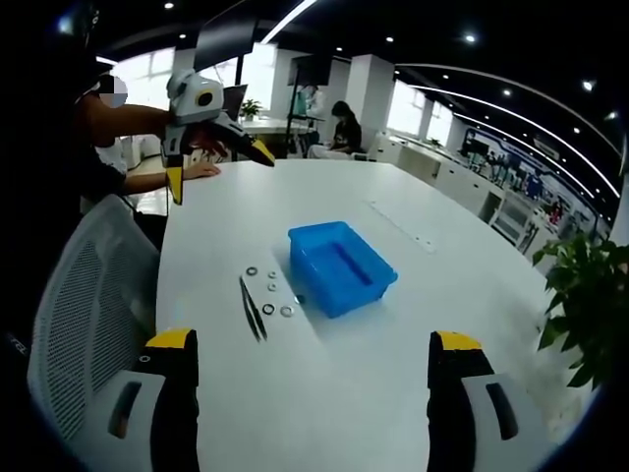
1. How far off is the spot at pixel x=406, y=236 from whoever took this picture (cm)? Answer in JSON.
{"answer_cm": 51.7}
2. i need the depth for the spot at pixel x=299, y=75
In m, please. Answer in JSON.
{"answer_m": 1.510}
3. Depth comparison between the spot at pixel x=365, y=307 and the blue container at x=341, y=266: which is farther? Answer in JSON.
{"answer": "blue container at x=341, y=266"}
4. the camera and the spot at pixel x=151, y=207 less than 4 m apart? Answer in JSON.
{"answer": true}
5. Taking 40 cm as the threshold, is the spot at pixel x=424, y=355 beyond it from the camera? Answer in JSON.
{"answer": false}
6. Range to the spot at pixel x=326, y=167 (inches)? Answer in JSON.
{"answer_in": 35.3}
